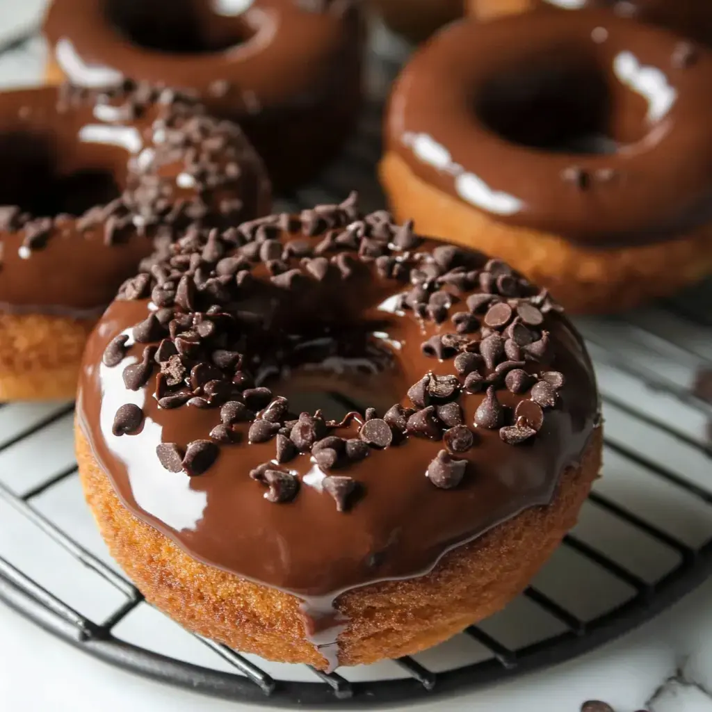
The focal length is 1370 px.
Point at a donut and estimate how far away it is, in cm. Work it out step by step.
Position in the image: (350, 477)
Edge pixels: (79, 438), (599, 434)
Size in the image = √((599 - 79)² + (438 - 434)²) = 520 px
Physical size ≈ 8.4 cm
Distance = focal length × physical size / size in the image = 1370 × 8.4 / 520 = 22.1 cm
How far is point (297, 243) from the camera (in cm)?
25.2
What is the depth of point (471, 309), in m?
0.240
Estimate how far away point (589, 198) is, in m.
0.288
